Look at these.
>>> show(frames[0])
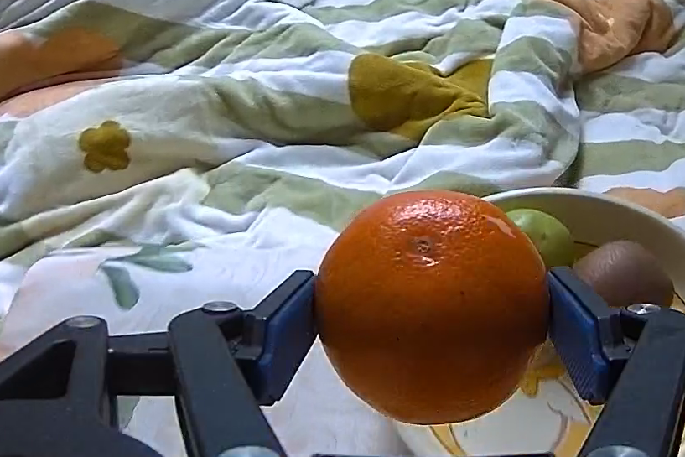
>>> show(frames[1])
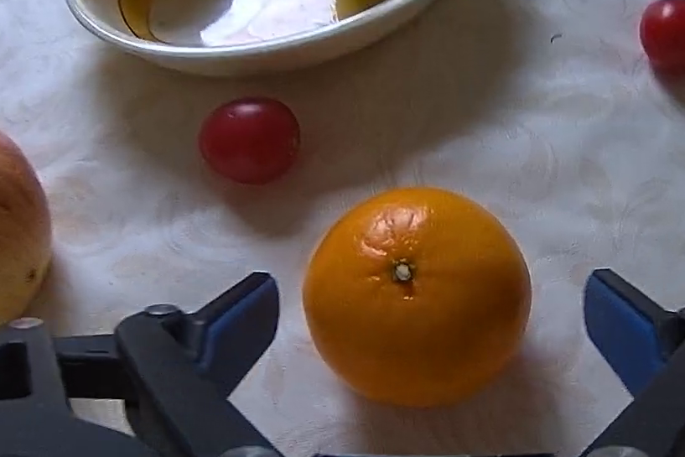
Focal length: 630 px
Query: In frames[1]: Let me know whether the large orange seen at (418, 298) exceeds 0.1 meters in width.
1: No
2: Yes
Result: 1
